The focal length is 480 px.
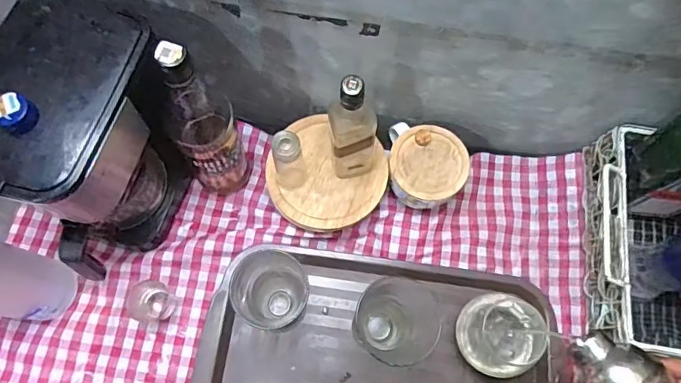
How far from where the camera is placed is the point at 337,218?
59.9cm

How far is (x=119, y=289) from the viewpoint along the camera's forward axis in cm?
59.7

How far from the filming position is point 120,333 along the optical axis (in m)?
0.592

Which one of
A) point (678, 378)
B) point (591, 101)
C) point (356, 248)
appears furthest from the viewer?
point (356, 248)

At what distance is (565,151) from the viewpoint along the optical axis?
2.129 ft

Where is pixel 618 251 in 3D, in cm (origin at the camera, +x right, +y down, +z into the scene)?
(29.9, 6.4, 53.0)

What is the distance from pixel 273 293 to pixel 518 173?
371mm

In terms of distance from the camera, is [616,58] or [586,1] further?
[616,58]

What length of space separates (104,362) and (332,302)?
28.2 cm

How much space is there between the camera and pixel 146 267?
0.610 metres

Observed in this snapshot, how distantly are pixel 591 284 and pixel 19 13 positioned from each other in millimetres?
658

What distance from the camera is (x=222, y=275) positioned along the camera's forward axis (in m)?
0.609

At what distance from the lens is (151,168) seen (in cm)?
59.1

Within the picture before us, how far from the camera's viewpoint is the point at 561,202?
25.36 inches

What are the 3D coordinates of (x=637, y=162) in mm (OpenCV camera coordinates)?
(339, -33, 560)

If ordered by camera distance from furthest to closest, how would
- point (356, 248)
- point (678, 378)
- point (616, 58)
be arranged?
point (356, 248), point (616, 58), point (678, 378)

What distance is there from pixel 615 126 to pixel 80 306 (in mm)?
685

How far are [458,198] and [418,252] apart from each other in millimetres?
91

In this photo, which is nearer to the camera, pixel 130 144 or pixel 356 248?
pixel 130 144

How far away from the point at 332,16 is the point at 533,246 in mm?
395

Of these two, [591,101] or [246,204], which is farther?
[246,204]

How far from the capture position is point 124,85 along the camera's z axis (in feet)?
1.391

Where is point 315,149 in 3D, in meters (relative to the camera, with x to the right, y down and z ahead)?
(-0.033, -0.055, 0.621)
